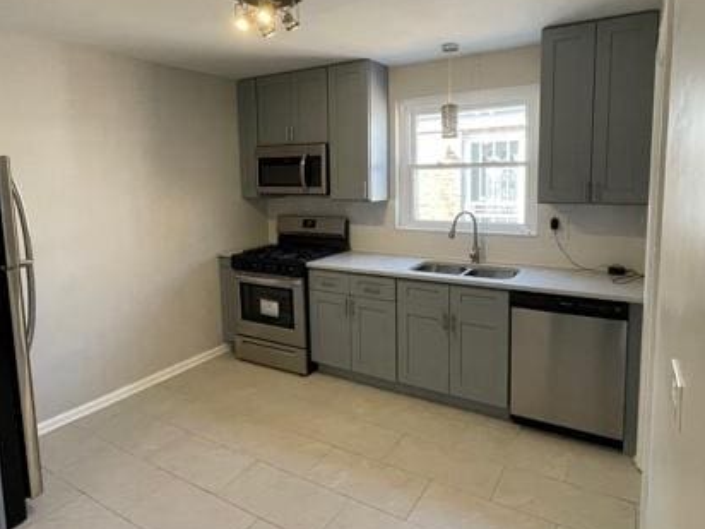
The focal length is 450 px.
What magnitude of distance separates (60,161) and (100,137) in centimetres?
31

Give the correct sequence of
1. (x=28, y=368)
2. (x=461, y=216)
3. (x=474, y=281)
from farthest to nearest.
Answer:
1. (x=461, y=216)
2. (x=474, y=281)
3. (x=28, y=368)

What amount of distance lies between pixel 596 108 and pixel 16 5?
10.3 ft

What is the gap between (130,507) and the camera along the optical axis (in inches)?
91.7

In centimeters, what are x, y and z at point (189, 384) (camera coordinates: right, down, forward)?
(-121, 87, 359)

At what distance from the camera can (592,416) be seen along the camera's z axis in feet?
8.26

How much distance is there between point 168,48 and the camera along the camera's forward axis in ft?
9.98

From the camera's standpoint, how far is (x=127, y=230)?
3.40 metres

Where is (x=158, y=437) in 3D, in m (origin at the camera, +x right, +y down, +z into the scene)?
(-1.15, 1.01, 2.90)

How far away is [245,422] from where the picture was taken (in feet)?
9.91

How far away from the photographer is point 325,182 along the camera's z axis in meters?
3.65

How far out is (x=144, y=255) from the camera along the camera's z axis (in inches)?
139

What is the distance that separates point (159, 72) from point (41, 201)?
1.28 m

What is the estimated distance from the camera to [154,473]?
257cm

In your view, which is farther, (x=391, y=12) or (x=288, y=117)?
(x=288, y=117)

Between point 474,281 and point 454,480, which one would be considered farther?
point 474,281

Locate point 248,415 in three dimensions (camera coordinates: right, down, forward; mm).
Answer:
(-659, 956, 3105)

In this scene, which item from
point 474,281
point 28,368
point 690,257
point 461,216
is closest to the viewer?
point 690,257

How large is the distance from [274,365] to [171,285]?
104 centimetres

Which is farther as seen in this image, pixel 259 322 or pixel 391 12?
pixel 259 322

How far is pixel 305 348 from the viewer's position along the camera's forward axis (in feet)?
11.8

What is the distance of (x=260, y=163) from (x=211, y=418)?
2.08 m

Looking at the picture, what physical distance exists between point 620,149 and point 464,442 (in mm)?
1905
